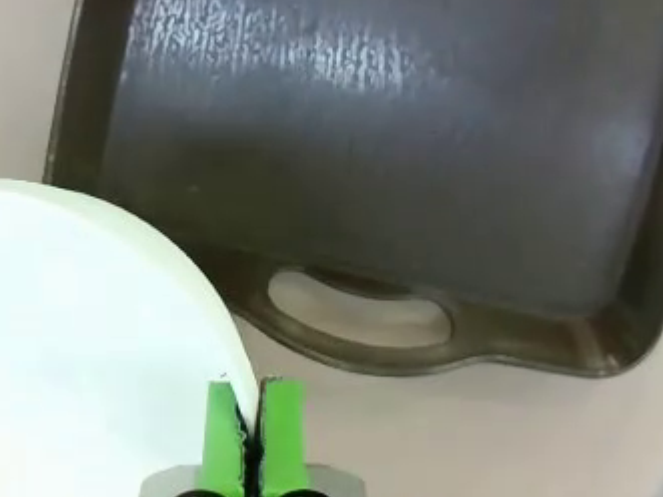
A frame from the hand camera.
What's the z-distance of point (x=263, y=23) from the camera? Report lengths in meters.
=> 0.29
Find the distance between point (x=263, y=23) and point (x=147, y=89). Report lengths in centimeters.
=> 6
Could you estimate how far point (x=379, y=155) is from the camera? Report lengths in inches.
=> 12
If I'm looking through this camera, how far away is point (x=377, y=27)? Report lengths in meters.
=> 0.30
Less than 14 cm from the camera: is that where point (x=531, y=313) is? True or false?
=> false
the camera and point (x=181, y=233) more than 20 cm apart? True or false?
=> true
